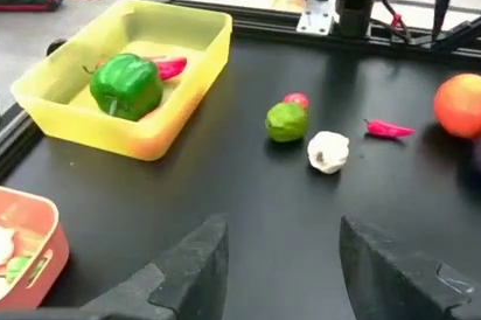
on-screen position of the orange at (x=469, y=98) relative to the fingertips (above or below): Above.
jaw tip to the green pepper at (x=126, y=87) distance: 375 millimeters.
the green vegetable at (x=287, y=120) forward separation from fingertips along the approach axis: 323 millimeters.
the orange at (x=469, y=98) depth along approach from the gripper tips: 325 millimeters.
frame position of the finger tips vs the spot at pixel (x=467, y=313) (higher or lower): Higher.
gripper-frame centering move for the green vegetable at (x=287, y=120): Right by 30 millimeters / down by 44 millimeters.
